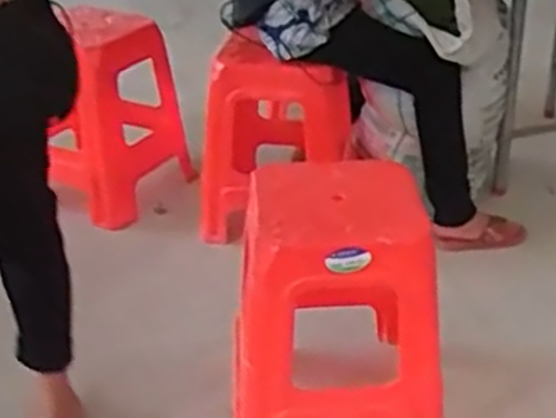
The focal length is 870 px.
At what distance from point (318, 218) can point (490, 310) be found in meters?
0.718

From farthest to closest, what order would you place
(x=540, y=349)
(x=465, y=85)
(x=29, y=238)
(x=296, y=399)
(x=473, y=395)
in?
(x=465, y=85)
(x=540, y=349)
(x=473, y=395)
(x=296, y=399)
(x=29, y=238)

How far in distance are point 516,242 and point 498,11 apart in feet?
1.907

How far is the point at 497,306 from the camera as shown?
196.0 centimetres

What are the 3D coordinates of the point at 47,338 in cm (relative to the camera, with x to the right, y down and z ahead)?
(-36.8, 20.7, 141.6)

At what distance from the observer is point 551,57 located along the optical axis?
2792mm

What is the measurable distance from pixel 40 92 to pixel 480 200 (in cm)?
162.8

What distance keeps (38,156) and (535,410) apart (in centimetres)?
110.9

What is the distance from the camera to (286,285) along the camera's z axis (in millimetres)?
1301

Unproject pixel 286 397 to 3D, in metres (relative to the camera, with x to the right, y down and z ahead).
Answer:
(0.014, 0.311, 1.427)

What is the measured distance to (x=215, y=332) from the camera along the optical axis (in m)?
1.912

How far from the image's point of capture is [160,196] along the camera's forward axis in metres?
2.143

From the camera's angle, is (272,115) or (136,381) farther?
(272,115)

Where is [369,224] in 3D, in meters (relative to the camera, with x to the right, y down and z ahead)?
(0.147, 0.024, 1.393)

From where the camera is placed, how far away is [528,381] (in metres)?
1.778

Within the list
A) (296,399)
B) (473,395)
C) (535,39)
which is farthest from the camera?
(535,39)

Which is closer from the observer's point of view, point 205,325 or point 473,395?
point 473,395

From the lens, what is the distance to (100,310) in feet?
6.194

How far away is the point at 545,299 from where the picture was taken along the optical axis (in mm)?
2000

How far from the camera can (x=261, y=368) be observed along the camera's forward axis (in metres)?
1.423

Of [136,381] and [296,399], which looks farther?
[136,381]

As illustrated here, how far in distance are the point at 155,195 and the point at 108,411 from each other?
1.973 ft

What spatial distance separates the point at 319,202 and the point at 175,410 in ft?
2.102
